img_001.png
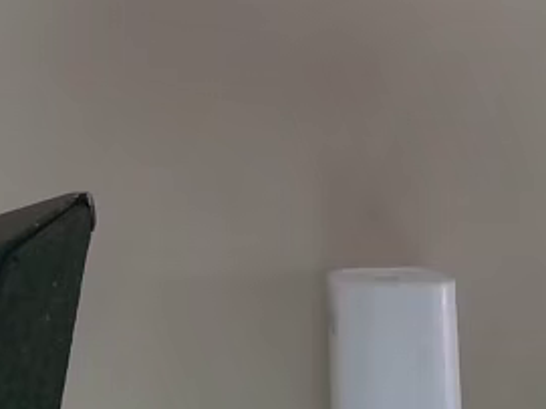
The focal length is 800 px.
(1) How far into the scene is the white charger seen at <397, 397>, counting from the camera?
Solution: ~14.0 centimeters
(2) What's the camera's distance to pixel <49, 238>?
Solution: ~8.6 centimeters
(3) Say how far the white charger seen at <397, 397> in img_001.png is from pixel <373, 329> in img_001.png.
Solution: ~1.2 centimeters
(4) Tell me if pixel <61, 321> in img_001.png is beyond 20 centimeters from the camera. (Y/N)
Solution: N
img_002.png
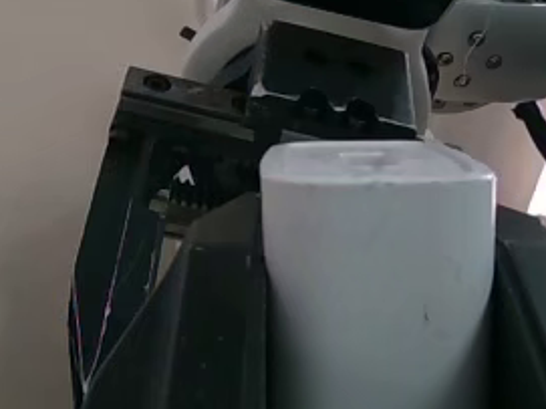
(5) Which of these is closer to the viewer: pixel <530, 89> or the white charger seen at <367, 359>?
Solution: The white charger seen at <367, 359>
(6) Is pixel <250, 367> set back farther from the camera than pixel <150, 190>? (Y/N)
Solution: N
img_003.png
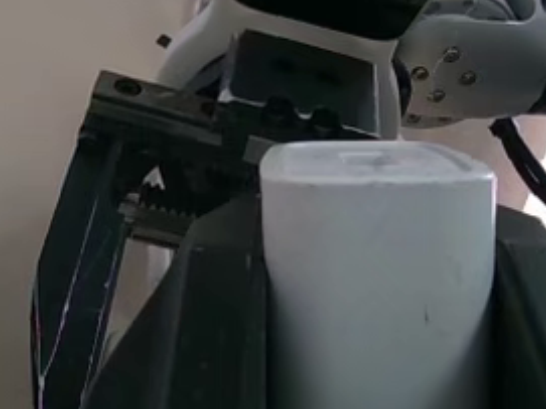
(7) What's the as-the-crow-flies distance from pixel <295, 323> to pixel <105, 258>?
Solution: ~7.0 centimeters
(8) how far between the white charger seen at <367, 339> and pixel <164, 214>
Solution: ~9.7 centimeters
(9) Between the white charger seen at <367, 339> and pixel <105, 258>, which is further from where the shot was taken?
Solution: Pixel <105, 258>
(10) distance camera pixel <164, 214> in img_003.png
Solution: ~16.2 centimeters
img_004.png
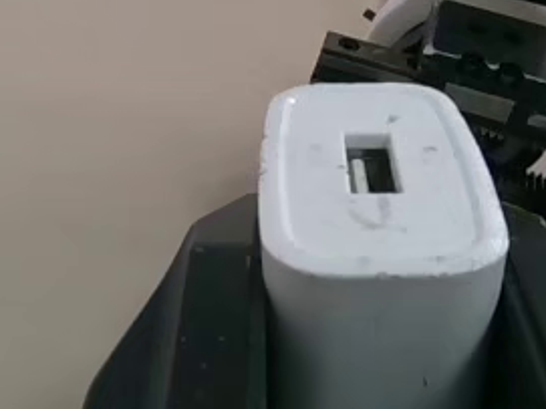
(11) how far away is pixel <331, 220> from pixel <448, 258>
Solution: ~1.1 centimeters
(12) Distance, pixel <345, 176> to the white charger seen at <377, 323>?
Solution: ~1.6 centimeters
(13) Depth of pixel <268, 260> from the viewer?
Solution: ~6.9 centimeters
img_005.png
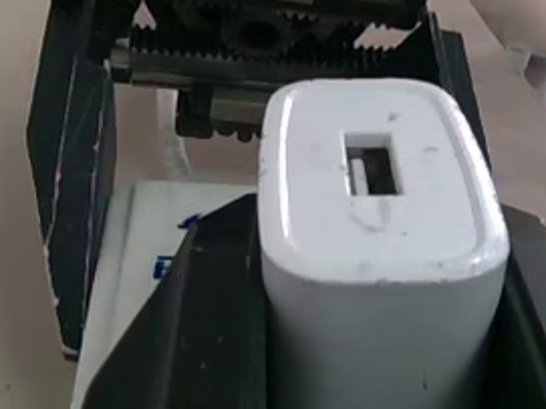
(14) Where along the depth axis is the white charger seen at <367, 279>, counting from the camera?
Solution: ~6.6 centimeters
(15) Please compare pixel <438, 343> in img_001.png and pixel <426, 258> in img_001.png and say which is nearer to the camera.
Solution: Pixel <438, 343> in img_001.png
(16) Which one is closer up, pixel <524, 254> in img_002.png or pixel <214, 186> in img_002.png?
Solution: Pixel <524, 254> in img_002.png
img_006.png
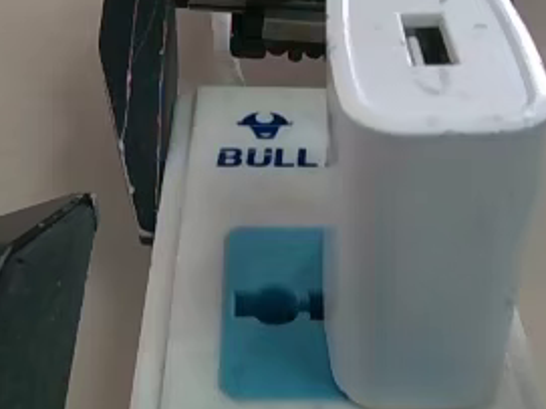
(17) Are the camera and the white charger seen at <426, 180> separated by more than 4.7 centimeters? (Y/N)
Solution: Y
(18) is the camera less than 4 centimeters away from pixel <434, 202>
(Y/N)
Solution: N
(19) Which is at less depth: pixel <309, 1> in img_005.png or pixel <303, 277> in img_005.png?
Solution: Pixel <303, 277> in img_005.png
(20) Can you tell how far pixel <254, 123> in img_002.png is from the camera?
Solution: ~16.2 centimeters
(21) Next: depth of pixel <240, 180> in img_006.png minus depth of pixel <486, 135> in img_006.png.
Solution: ~6.4 centimeters
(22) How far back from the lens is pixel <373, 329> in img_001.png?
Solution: ~14.4 centimeters
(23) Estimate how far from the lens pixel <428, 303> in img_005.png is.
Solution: ~6.7 centimeters
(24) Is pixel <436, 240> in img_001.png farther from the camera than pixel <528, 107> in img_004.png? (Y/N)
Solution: N
